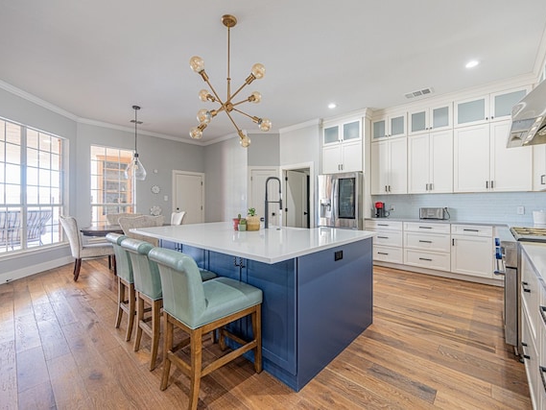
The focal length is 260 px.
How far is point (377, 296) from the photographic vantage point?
3.23 m

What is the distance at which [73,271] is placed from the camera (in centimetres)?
442

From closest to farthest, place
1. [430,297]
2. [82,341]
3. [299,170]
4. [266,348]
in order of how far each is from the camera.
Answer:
[266,348] < [82,341] < [430,297] < [299,170]

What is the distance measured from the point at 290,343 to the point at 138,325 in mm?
1252

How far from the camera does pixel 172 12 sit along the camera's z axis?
2.30 meters

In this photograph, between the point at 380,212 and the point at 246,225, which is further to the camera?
the point at 380,212

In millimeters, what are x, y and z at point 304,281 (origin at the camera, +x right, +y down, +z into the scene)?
(204, 493, 1677)

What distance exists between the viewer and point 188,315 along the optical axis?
57.4 inches

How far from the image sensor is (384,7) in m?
2.22

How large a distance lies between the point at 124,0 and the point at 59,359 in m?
2.88

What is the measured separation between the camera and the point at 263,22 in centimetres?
242

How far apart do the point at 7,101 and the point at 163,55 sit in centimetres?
278

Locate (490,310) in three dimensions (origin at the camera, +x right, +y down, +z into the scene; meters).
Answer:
(2.31, 1.12, 2.76)

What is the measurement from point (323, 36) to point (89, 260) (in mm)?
5610

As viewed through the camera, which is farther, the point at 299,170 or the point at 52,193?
the point at 299,170

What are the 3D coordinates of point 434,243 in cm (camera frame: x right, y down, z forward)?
(243, 58, 393)

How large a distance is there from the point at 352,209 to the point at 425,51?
2491 millimetres

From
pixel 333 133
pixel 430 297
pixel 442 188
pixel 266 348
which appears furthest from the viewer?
pixel 333 133

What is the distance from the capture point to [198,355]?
1.48 m

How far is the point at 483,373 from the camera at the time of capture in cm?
178

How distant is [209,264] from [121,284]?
0.87 meters

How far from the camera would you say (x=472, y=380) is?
171 cm
